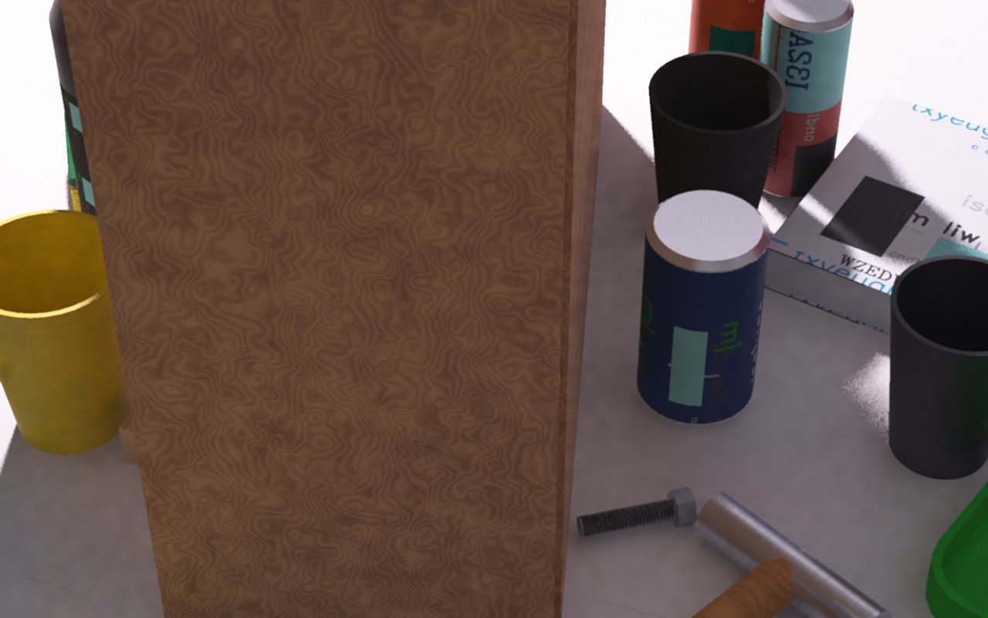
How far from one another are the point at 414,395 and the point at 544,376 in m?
0.061

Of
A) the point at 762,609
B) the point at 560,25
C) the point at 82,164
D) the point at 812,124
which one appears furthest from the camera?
the point at 812,124

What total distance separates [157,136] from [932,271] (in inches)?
18.15

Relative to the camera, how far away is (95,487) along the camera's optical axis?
114.6 centimetres

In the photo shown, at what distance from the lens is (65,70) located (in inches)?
45.23

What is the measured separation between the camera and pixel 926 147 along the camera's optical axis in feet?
4.310

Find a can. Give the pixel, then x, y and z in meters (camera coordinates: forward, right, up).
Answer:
(810,84), at (1.261, 0.190, 0.134)

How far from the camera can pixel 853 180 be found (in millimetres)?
1290

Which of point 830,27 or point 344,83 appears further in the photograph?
point 830,27

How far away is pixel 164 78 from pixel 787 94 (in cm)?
53.0

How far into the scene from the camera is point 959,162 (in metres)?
1.303

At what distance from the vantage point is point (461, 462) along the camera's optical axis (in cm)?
97.4

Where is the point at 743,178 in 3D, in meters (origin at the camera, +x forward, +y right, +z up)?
(1.241, 0.147, 0.077)

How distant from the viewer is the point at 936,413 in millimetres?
1109

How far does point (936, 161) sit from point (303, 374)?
0.522 metres

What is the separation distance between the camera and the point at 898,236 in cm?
125.1

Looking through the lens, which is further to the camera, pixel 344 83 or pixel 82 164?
pixel 82 164

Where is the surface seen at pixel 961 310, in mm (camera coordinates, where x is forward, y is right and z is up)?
(1143, 254, -1)
